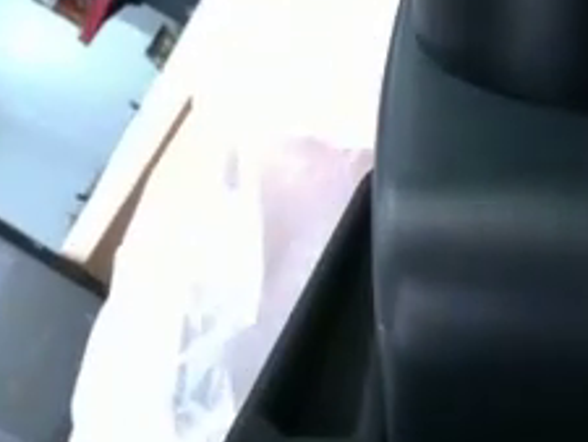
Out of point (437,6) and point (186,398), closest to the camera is point (437,6).
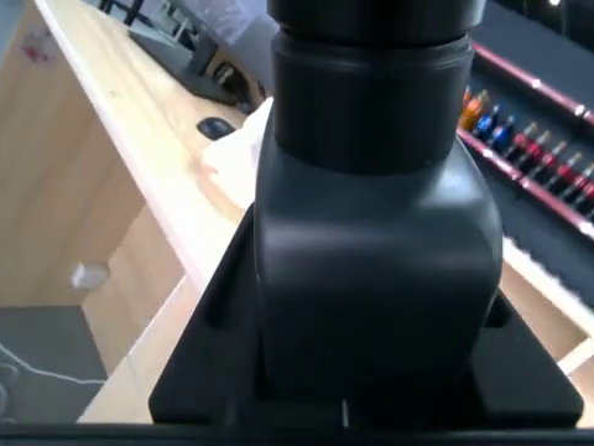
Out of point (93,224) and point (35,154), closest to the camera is point (35,154).
